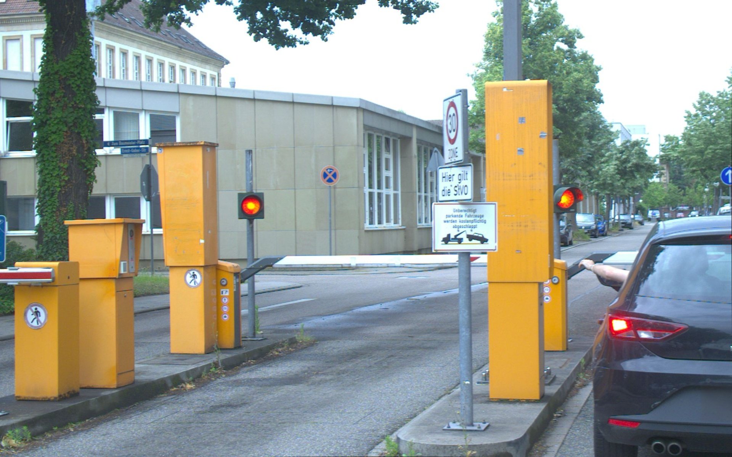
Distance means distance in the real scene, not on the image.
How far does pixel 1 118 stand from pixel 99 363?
37.5 meters

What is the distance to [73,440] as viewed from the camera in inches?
350

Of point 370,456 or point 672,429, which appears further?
point 370,456

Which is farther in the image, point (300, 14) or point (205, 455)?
point (300, 14)

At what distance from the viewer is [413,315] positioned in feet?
62.3

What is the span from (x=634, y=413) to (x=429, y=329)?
984cm

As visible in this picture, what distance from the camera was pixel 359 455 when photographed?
799 cm

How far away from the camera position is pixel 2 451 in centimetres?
826

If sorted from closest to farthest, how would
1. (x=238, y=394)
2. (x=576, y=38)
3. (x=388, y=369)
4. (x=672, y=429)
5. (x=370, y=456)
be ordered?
(x=672, y=429) < (x=370, y=456) < (x=238, y=394) < (x=388, y=369) < (x=576, y=38)

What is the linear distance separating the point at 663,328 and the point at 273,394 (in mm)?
4909

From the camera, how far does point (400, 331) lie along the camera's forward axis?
53.7ft

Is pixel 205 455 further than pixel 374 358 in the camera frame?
No

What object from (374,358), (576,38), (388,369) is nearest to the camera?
(388,369)

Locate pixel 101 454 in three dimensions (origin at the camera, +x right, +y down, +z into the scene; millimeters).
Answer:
(-1672, 1466, 8331)

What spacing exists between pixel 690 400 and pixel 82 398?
499 cm

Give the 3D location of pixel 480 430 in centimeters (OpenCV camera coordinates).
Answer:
(72, 127, 806)

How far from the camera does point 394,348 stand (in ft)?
46.9

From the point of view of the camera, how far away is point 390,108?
41.1 meters

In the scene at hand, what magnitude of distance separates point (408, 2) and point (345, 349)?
13.3 metres

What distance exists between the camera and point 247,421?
9.53m

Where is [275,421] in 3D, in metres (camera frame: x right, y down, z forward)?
(-0.64, 1.41, 9.41)

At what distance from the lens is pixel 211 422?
9.51 metres

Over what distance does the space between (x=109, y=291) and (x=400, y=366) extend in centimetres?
341
